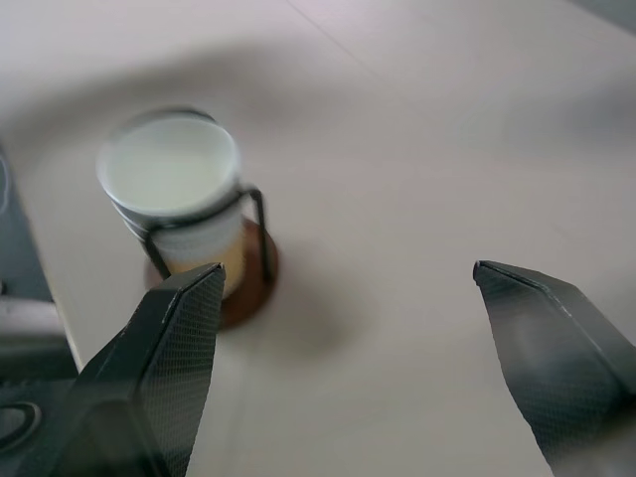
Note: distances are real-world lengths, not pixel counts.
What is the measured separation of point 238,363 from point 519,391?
8.31 inches

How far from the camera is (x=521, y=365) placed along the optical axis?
8.1cm

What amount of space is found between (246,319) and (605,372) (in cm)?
24.3

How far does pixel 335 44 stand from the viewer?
49.7cm

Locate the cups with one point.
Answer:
(173, 189)

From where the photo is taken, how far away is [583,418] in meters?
0.065

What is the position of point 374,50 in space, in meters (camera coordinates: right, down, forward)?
(0.078, -0.238, 0.493)

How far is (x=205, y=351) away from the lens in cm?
8.7

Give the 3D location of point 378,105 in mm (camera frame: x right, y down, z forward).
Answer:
(71, -145, 428)

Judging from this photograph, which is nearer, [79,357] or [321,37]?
[79,357]

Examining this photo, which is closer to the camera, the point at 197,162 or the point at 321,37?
the point at 197,162

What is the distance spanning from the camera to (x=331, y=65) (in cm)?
47.0

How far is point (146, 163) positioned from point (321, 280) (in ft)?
0.519

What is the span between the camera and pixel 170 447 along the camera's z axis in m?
0.066

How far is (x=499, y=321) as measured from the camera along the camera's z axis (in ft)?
0.297

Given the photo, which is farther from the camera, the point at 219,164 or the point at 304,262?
the point at 304,262

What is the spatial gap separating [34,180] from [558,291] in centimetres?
41.4

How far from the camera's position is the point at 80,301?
290 mm
